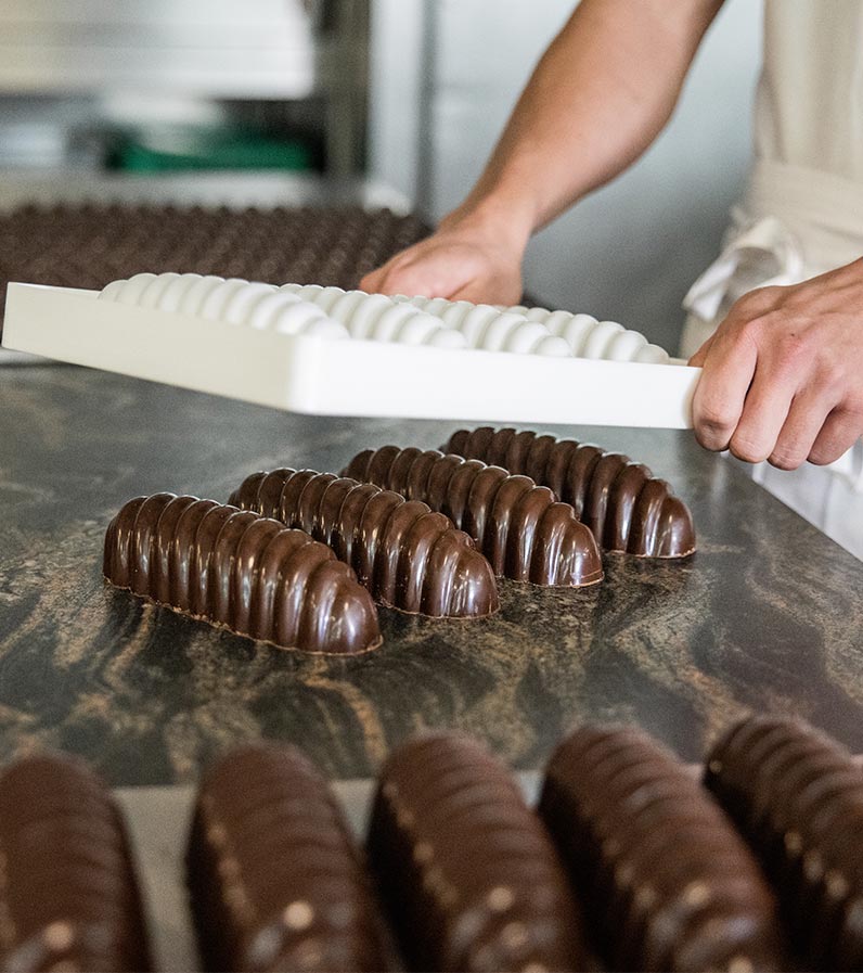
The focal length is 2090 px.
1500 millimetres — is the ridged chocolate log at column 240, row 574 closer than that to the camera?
Yes.
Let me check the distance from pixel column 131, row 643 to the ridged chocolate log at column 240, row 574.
56 millimetres.
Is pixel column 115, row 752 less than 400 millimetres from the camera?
No.
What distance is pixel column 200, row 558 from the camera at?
930 millimetres.
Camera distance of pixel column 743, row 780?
758 millimetres.
